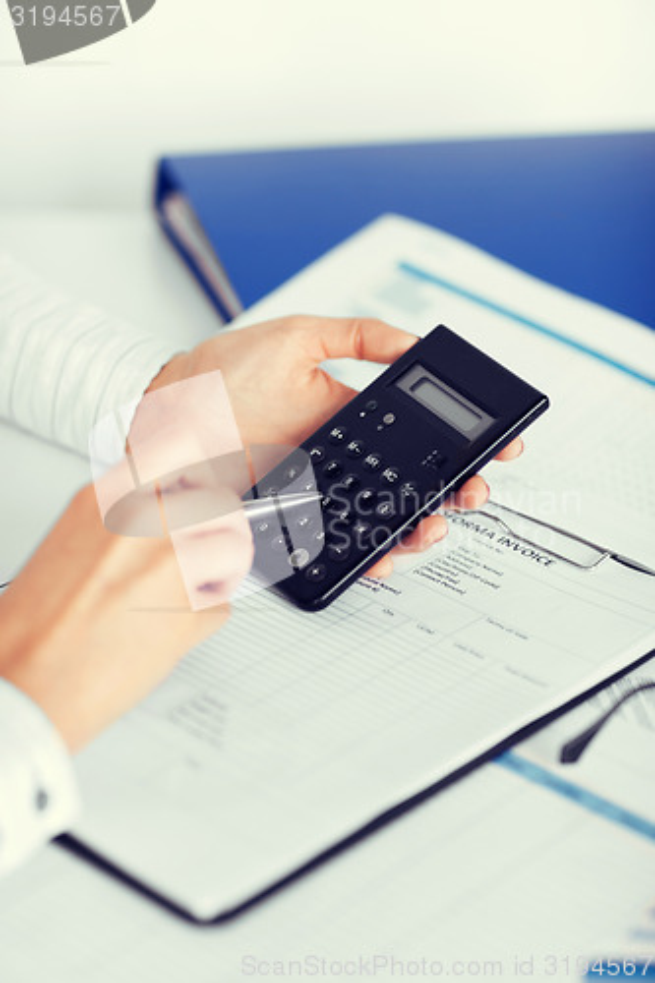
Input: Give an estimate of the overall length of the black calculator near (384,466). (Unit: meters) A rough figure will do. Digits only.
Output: 0.11
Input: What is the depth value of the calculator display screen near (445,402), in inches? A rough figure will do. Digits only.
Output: 23
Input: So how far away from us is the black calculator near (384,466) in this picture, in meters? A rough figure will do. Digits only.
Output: 0.58
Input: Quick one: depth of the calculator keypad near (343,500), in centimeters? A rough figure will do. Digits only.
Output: 58
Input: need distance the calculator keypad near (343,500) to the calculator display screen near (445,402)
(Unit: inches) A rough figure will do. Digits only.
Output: 2
